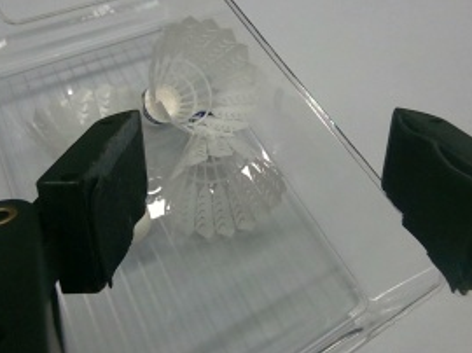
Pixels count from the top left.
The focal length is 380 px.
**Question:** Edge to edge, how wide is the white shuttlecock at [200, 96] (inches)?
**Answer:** 2.3 inches

